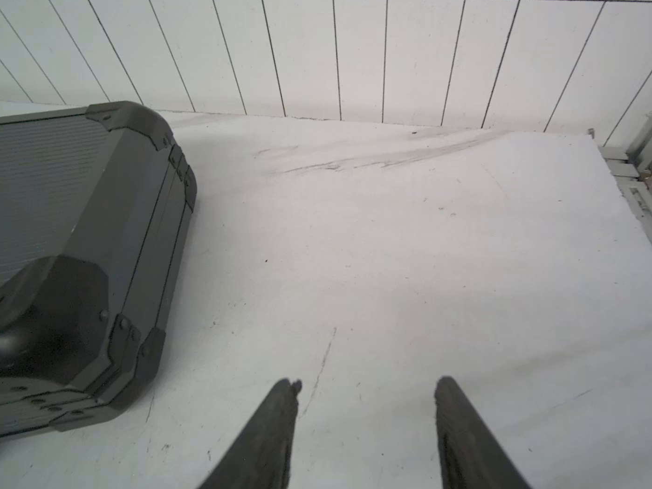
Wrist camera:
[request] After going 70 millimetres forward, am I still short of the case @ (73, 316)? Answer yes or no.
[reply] No
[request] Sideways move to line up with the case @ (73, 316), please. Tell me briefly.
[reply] About 140 millimetres to the left.
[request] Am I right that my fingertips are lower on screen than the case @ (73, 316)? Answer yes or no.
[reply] Yes.
